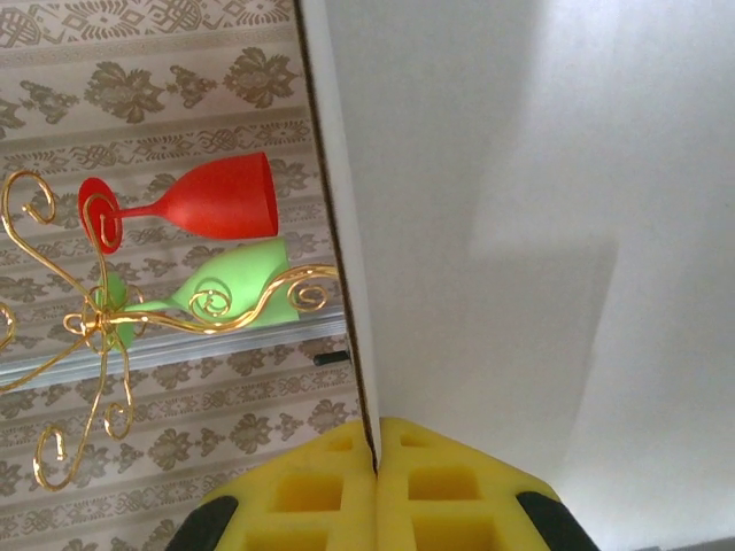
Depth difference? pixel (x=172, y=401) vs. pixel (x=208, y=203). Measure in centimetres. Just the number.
38.1
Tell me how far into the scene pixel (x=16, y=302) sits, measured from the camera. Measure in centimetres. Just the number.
66.5
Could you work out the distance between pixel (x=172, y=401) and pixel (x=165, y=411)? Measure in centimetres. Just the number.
2.0
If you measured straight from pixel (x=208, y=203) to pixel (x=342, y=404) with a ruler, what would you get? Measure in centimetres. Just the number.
49.5
